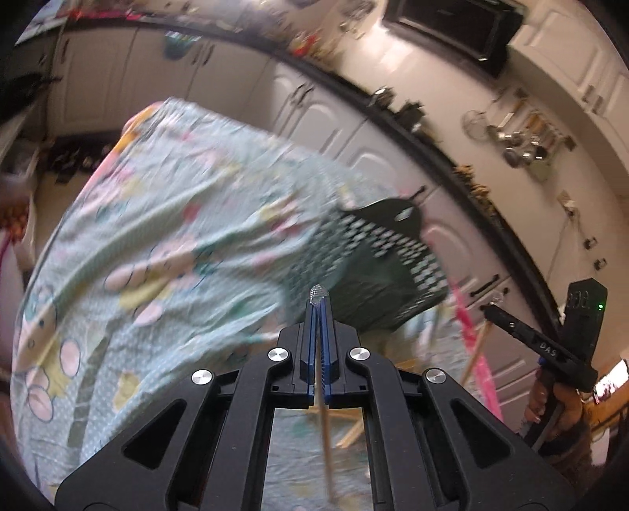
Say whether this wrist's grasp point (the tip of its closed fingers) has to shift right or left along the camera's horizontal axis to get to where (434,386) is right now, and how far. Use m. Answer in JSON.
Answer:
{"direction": "right", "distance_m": 0.037}

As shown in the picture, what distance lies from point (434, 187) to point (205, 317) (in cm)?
77.5

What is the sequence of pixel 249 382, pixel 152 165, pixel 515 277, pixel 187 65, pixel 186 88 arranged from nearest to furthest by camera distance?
pixel 249 382 → pixel 152 165 → pixel 515 277 → pixel 187 65 → pixel 186 88

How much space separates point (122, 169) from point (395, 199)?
364mm

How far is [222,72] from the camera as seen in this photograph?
101.4cm

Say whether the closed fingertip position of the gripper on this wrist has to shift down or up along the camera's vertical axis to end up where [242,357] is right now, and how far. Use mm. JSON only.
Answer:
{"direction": "down", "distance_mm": 67}

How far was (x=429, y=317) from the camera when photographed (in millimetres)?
397

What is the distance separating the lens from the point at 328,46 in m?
1.32

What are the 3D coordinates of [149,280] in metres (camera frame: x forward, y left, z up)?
(0.200, 0.165, -0.030)

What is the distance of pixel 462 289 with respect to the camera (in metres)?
0.72

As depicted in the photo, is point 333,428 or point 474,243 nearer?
point 333,428

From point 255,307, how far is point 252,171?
0.26 metres

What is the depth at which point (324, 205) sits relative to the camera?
1.493ft

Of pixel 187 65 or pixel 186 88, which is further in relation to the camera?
pixel 186 88

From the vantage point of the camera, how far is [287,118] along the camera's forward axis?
1.12 m

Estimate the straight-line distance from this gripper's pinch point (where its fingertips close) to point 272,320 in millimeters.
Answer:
130

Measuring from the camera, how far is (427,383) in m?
0.06

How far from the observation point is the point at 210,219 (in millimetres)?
290

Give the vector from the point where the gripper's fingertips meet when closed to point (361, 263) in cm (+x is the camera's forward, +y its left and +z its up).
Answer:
(12.5, -5.0, 2.1)

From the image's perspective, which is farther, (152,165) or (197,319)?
(152,165)

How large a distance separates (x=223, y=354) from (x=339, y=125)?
0.98 metres

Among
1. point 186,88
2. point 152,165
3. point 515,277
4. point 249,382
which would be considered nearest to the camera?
point 249,382

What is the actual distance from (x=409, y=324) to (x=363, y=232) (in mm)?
202

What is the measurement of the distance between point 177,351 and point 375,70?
175.6 centimetres

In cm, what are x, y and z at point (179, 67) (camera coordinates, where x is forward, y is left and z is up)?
(83.1, 69.4, 93.9)

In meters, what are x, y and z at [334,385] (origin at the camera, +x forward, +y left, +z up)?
(0.068, -0.006, -0.043)

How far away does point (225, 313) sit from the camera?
22.7 centimetres
